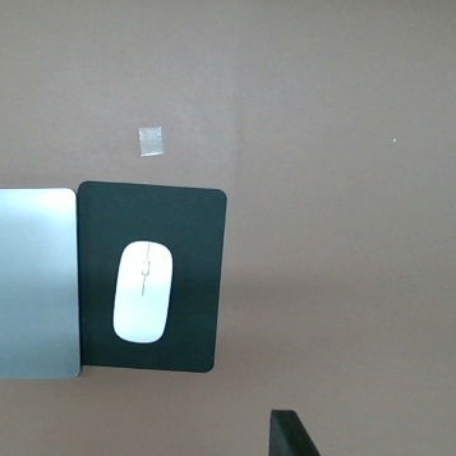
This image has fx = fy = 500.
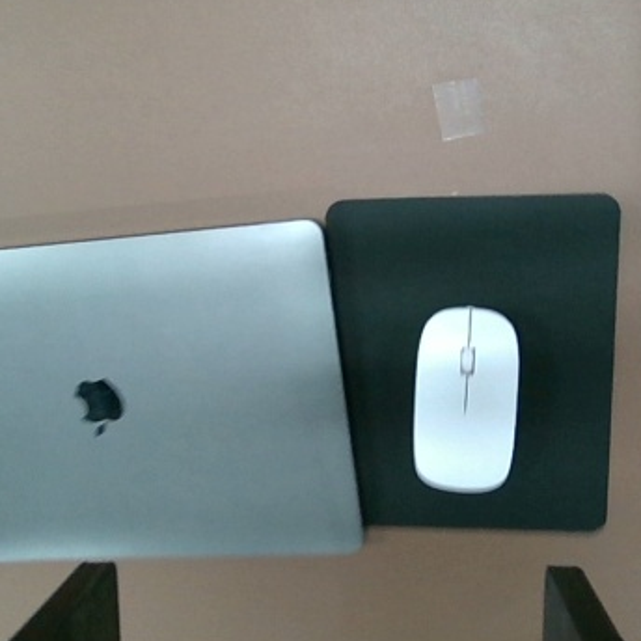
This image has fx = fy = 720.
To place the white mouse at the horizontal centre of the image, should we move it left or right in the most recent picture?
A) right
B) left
B)
